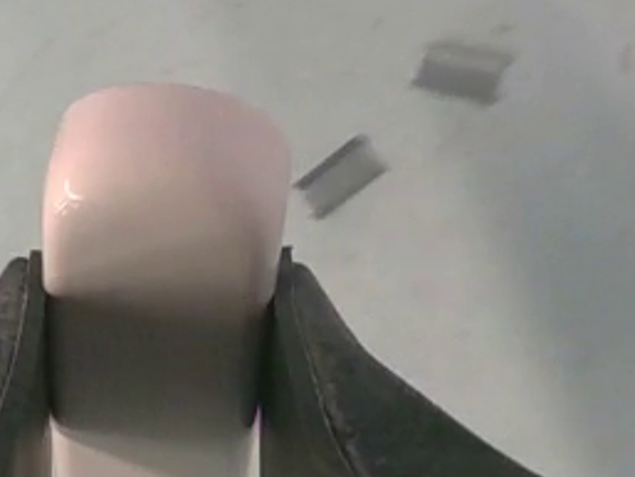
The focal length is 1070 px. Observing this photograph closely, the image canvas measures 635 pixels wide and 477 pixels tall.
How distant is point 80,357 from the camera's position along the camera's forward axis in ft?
0.415

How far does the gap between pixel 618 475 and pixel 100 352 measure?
7.53 inches

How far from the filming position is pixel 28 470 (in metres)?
0.082

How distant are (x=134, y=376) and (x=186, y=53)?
0.265 meters

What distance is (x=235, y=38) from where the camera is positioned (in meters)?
0.371

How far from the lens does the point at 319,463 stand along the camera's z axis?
8.3cm

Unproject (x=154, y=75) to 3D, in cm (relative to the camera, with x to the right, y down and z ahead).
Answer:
(-6.0, -6.0, 38.3)

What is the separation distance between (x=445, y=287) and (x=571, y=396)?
4.6 cm

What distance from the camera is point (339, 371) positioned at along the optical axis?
0.335 feet

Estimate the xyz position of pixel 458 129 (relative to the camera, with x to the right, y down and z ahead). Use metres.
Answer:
(0.041, -0.033, 0.325)

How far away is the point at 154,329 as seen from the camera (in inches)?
4.92

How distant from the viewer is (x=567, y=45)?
0.317m

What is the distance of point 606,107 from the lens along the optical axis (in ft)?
1.008

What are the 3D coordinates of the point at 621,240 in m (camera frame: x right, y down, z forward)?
(0.079, 0.000, 0.297)

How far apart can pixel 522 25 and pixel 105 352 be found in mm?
229

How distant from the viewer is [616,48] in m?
0.310

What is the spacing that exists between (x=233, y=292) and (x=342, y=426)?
3.6cm

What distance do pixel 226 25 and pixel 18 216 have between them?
0.107 metres
